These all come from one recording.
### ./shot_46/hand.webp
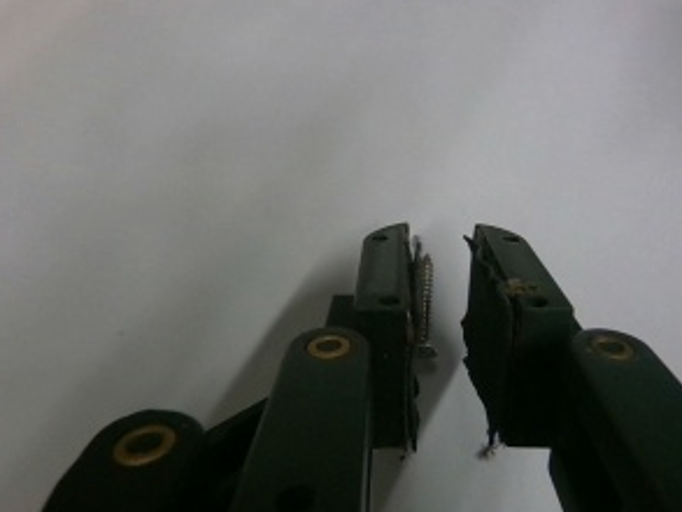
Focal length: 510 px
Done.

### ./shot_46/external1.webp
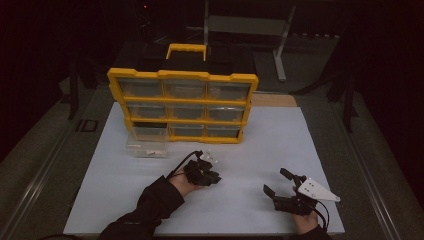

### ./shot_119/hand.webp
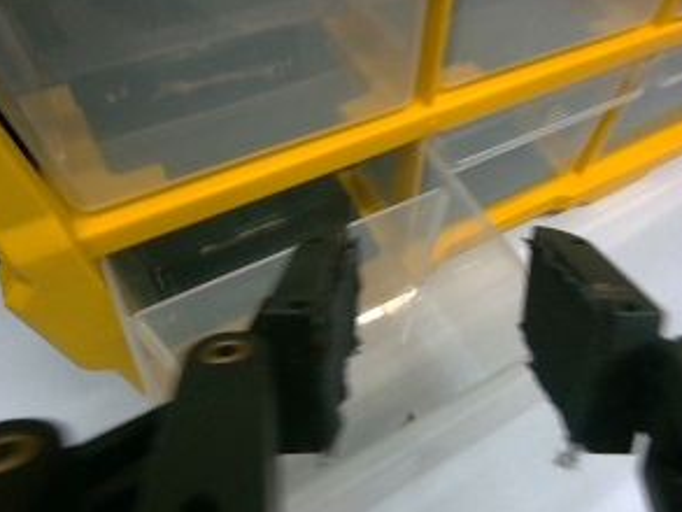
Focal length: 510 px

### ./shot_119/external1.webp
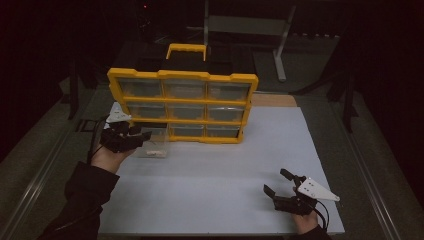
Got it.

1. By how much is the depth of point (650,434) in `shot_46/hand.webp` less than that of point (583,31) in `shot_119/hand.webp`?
13.3 cm
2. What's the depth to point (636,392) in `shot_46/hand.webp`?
5.8 cm
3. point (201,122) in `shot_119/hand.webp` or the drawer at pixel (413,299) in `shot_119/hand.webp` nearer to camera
point (201,122) in `shot_119/hand.webp`
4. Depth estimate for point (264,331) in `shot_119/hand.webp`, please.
8.0 cm
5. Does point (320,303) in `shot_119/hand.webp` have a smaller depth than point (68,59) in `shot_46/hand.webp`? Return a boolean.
true
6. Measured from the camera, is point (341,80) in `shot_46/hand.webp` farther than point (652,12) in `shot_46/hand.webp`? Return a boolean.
false
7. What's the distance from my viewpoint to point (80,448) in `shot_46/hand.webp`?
9.8 cm
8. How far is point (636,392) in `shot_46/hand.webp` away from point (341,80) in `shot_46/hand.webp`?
10.5 cm
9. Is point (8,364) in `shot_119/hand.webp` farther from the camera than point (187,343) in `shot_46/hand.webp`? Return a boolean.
true
